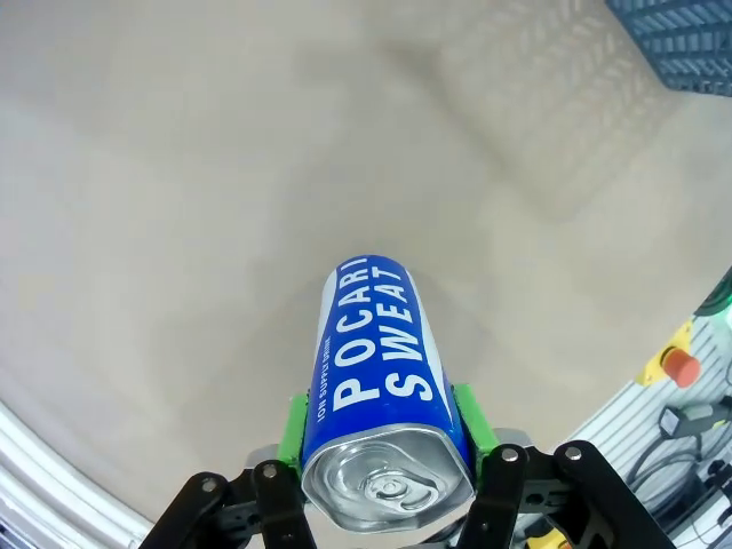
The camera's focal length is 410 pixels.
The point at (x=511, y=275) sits 26 centimetres from the camera.
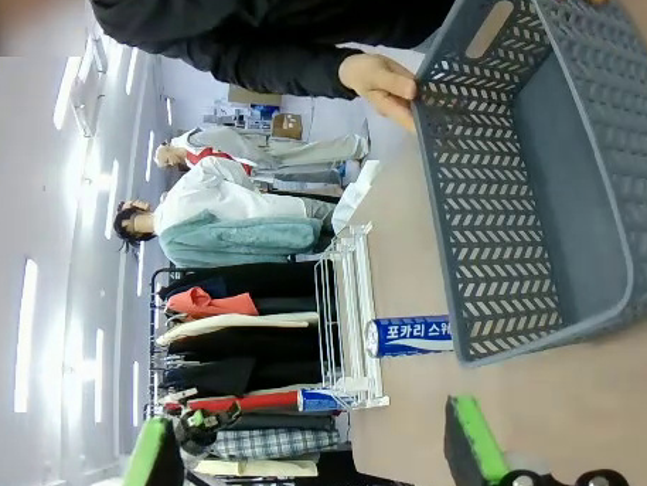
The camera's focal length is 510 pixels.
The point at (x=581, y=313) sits 46 centimetres from the camera.
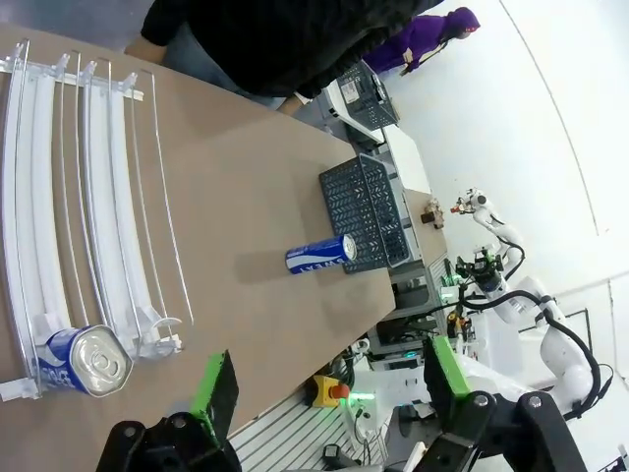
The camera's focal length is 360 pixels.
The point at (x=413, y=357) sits 266 centimetres from the camera.
